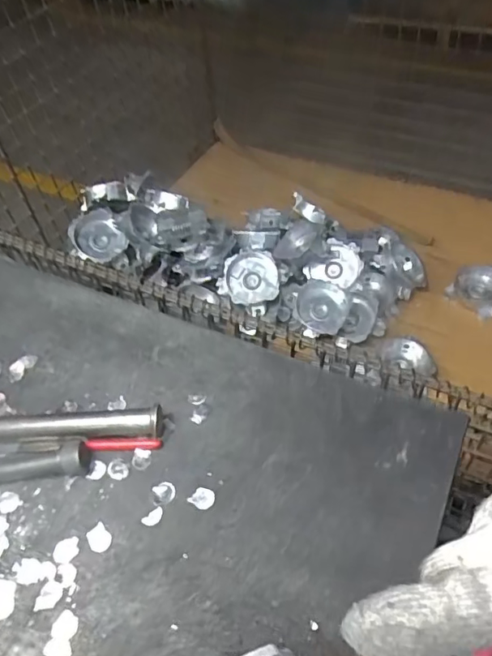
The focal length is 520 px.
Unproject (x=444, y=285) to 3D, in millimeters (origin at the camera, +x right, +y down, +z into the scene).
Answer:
(540, -114, 1400)

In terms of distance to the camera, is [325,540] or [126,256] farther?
[126,256]

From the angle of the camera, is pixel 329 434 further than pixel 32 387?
No

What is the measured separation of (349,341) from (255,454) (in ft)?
2.90

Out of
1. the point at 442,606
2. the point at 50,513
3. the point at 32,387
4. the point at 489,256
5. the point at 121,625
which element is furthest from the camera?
the point at 489,256

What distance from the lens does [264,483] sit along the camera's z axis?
366 mm

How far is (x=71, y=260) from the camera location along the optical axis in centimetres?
98.6

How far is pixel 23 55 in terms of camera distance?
1134mm

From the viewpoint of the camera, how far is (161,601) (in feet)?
1.05

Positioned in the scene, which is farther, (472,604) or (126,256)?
(126,256)

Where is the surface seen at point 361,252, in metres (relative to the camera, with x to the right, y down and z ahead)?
(0.297, -0.194, 1.332)

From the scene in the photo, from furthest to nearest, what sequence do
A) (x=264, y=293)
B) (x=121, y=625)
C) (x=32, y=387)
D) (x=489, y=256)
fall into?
(x=489, y=256) → (x=264, y=293) → (x=32, y=387) → (x=121, y=625)

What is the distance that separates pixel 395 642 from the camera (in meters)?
0.18

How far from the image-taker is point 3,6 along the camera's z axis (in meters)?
1.07

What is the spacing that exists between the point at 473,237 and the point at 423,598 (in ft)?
4.45

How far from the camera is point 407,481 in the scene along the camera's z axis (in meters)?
0.36

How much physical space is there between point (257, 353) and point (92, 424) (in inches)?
5.69

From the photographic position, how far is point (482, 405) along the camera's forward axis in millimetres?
714

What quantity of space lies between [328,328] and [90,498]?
3.036 feet

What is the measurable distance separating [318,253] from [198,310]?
50.2cm

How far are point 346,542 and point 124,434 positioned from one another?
0.583 feet

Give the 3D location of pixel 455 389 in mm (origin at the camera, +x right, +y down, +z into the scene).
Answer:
(300, 88, 731)

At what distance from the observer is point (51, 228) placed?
54.22 inches
